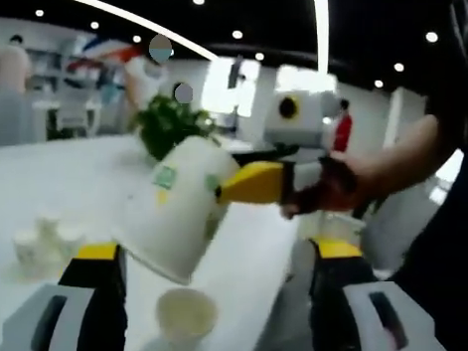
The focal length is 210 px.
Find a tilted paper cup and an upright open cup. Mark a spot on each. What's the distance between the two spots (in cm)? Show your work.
Tilted paper cup: at (173, 218), depth: about 11.0 cm
Upright open cup: at (186, 314), depth: about 19.4 cm
Offset in the image plane: about 15.6 cm
Depth offset = 19.4 - 11.0 = 8.4 cm
Straight-line distance = sqrt(offset in the image plane^2 + depth offset^2) = sqrt(15.6^2 + 8.4^2) = 17.7 cm
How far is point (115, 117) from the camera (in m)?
2.962
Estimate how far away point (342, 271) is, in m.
0.067
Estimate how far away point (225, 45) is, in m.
5.003
